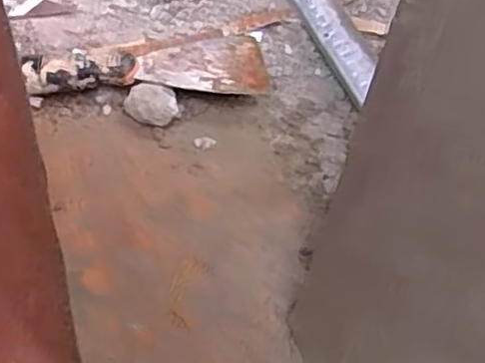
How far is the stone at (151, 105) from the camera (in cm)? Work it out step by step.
Opposite edges: (122, 107), (179, 107)
Real size ≈ 4.1 cm
Size in the image = 179 − 122 = 57 px
Focal length ≈ 700 px
Depth = focal length × real size ÷ size in the image = 700 × 4.1 ÷ 57 = 50.4 cm
